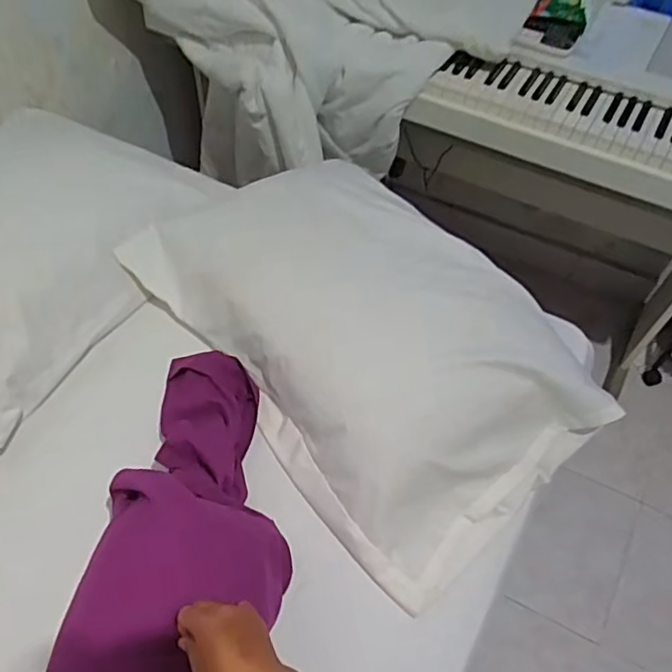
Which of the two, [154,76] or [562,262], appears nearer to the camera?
[154,76]

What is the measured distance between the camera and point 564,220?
166.8 cm

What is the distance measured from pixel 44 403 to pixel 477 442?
2.017ft

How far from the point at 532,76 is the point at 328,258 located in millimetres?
679

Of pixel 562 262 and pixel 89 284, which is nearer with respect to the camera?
pixel 89 284

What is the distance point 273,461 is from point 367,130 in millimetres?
808

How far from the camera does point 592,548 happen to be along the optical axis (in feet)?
4.26

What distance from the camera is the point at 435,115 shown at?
123.9 centimetres

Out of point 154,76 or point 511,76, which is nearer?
point 511,76

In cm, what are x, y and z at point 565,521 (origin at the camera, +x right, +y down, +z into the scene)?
(52.8, 43.7, 131.8)

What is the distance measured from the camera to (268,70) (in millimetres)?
1196

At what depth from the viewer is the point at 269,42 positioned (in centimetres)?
122.1

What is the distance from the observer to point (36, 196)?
820 mm

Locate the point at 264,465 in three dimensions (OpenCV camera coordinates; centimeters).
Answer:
(-9.8, 17.8, 75.7)

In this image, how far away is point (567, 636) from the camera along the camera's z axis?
119.3 cm

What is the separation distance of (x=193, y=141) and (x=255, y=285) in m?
1.02

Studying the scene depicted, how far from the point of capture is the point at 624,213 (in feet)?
4.96

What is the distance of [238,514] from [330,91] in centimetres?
93.5

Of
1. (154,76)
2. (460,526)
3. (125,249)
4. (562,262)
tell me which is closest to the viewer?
(460,526)

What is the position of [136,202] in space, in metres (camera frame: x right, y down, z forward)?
(-0.316, -0.200, 0.936)

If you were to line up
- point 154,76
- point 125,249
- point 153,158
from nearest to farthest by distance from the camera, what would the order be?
point 125,249 < point 153,158 < point 154,76

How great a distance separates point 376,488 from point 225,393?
24.6 centimetres

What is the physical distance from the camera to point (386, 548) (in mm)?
676
